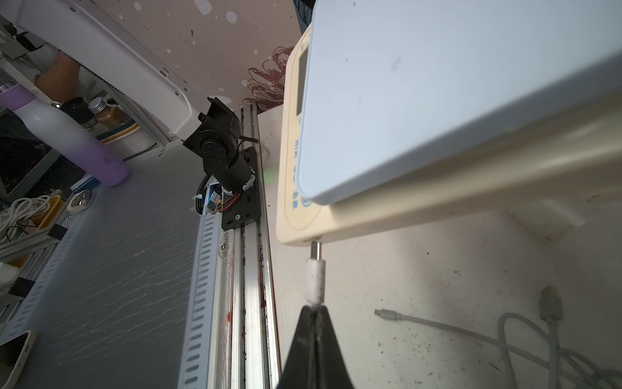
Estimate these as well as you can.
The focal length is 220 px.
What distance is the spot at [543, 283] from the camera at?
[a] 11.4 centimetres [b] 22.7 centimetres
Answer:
[b]
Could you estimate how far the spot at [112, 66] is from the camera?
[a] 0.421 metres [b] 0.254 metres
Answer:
[b]
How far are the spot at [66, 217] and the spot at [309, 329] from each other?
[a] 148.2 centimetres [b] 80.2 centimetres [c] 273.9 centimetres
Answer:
[b]
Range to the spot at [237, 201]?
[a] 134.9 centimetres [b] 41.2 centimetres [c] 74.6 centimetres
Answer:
[b]
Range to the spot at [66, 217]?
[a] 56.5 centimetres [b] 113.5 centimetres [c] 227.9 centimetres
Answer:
[a]
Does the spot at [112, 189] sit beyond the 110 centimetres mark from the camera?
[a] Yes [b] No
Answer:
[b]
